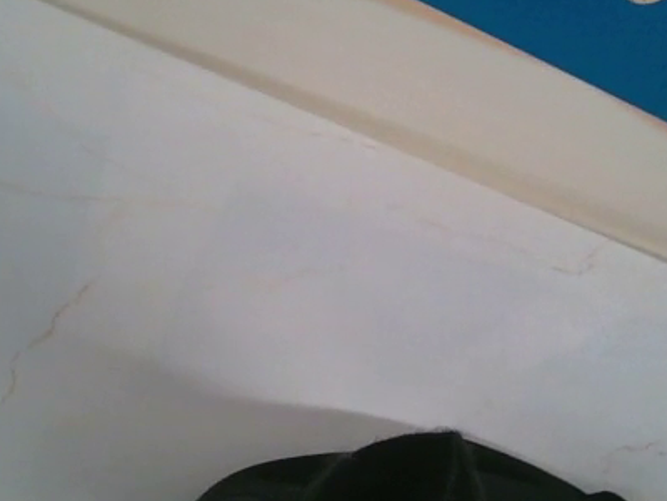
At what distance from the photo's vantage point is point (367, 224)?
21.01 inches

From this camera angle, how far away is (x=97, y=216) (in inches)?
16.81

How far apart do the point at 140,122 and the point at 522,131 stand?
0.326 metres

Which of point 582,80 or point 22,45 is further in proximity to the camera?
point 582,80

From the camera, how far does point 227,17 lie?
1.668ft

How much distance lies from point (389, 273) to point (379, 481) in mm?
450

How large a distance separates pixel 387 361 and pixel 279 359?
0.280ft

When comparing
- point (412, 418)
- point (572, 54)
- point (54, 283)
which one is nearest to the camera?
point (54, 283)

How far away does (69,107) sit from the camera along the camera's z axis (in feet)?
1.511

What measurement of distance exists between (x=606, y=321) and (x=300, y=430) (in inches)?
13.43

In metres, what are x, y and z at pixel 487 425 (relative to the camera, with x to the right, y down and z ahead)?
(0.116, 0.131, 0.485)

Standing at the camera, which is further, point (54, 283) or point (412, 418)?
point (412, 418)

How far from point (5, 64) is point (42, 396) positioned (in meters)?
0.240

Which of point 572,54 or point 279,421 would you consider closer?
point 279,421

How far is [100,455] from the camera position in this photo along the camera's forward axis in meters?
0.352

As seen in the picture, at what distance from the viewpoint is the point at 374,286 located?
504mm

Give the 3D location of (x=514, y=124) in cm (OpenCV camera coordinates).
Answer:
(15.8, -10.9, 58.7)

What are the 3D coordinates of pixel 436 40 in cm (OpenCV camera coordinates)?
(7.9, -16.0, 52.0)

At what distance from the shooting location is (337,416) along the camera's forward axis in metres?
0.432

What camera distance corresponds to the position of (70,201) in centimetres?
42.4

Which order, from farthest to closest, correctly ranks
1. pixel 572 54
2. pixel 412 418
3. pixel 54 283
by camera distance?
pixel 572 54, pixel 412 418, pixel 54 283

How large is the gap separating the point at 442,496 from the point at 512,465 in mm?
423

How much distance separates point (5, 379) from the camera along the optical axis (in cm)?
35.0
